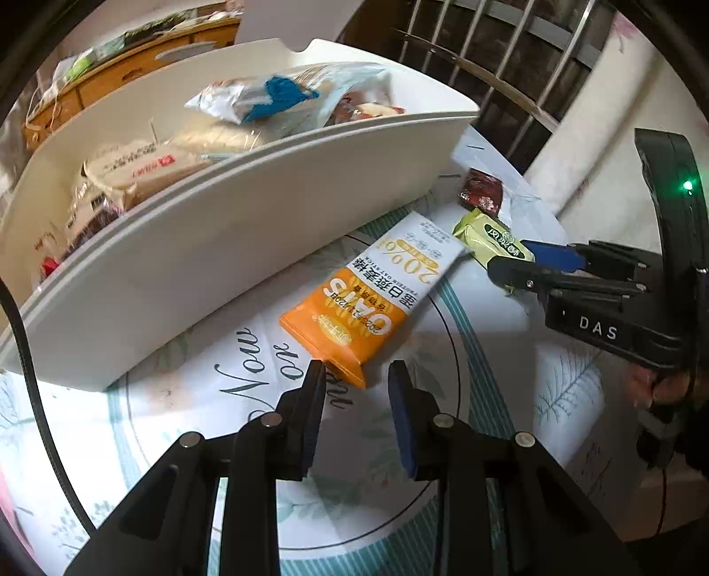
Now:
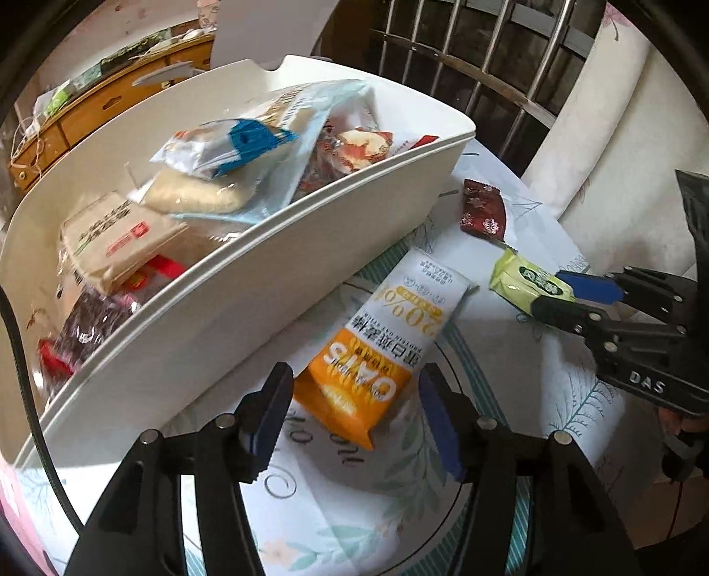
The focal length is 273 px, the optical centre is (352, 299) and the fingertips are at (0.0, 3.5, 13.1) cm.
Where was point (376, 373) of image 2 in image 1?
[372, 309]
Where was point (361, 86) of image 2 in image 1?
[380, 69]
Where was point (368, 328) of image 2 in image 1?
[367, 270]
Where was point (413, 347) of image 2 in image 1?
[409, 291]
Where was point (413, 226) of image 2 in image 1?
[415, 195]
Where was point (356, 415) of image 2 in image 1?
[350, 347]
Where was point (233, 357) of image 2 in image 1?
[236, 286]
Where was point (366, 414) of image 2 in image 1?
[361, 347]
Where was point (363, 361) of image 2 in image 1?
[360, 298]
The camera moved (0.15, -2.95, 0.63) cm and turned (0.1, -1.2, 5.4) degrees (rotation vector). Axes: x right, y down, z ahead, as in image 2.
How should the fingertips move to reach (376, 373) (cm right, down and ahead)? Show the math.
Same point in image 1: (372, 309)
Lens distortion: small
With the camera's turn undone = (372, 309) rotated by (-0.1, 1.2, -5.4) degrees = (379, 307)
Shift in y = 307 - 373 = -66 px
Pixels from centre = 307 - 299 = 8 px
Depth = (focal length · move down - pixels from centre · move ahead) / shift = (273 · (-2.95) - 8 · 0.63) / (-66) = (-805.35 - 5.04) / (-66) = -810.39 / (-66) = 12.3 cm
Right of the camera = (x - centre x) · depth / focal length = (376 - 352) · 12.3 / 273 = 1.1 cm
Down from the camera = (y - centre y) · depth / focal length = (373 - 299) · 12.3 / 273 = 3.3 cm
Offset = (right, down, depth) - fingertips = (1.1, 3.3, 12.3) - (0.0, 3.5, 13.1) = (1.1, -0.2, -0.8) cm
If I closed now, would that point be between the fingertips? yes
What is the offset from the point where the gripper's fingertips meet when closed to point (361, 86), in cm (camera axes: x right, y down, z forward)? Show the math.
Same point in image 1: (380, 69)
Lens distortion: too large to triangulate
Estimated depth ≈ 15.7 cm
Right of the camera ≈ 0.7 cm
Down from the camera ≈ -15.9 cm
Offset = (right, down, depth) - fingertips = (0.7, -15.9, 15.7) - (0.0, 3.5, 13.1) = (0.7, -19.4, 2.6) cm
If I closed now, would that point be between the fingertips? no
